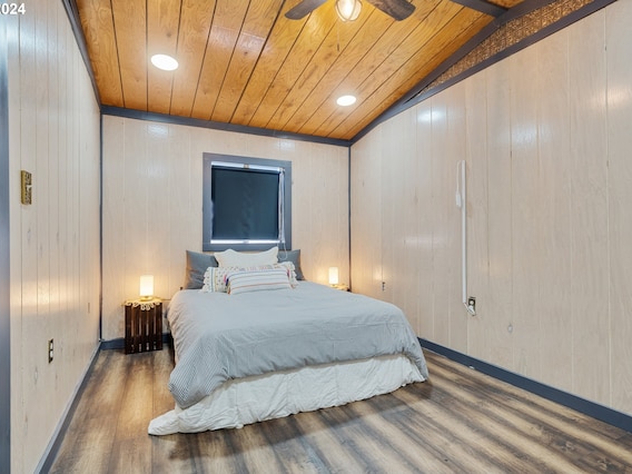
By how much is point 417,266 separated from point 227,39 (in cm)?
260

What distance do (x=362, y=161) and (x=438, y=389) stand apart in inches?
114

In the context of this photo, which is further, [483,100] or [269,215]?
[269,215]

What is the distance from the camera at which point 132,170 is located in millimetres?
3686

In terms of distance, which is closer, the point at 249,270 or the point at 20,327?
the point at 20,327

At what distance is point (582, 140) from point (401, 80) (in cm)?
179

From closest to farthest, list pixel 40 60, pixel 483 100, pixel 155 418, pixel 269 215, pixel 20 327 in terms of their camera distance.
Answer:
1. pixel 20 327
2. pixel 40 60
3. pixel 155 418
4. pixel 483 100
5. pixel 269 215

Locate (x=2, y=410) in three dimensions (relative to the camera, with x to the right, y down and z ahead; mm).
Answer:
(-974, 540, 1122)

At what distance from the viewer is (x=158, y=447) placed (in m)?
1.85

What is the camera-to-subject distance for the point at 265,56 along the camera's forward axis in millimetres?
2858

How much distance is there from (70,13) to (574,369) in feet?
12.5

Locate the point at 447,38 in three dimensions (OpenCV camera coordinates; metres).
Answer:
(1.09, -1.64, 2.81)

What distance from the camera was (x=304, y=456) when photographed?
68.7 inches

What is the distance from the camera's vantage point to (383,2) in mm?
1996

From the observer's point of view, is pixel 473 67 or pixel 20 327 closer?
pixel 20 327

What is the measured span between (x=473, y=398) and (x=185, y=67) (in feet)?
11.2

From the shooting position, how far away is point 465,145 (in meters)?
2.91

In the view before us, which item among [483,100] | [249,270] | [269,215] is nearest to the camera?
[483,100]

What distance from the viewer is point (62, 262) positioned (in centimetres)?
197

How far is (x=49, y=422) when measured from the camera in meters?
1.70

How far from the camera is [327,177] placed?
462 cm

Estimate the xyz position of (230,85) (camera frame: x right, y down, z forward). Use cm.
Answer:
(-79, -142, 328)

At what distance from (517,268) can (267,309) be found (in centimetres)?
186
